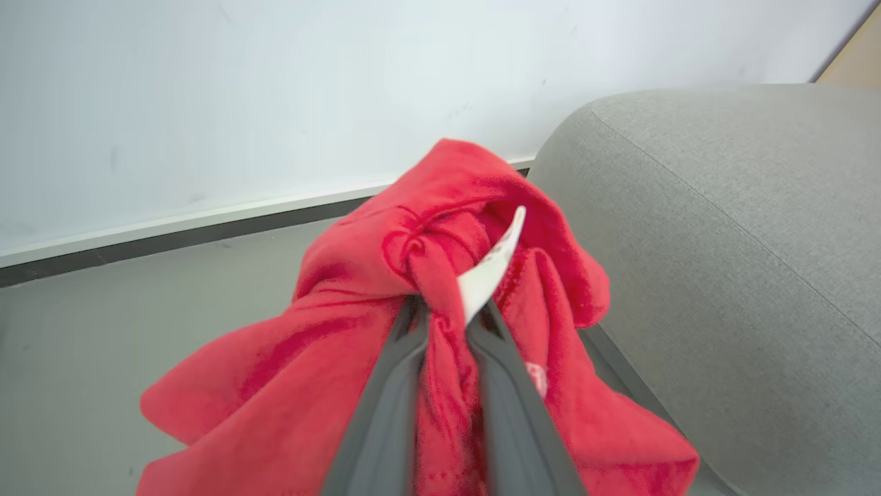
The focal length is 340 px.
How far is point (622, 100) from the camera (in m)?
0.475
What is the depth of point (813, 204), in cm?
33.4
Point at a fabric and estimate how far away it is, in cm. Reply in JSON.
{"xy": [711, 184], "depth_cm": 36.6}
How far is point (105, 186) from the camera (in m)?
0.488
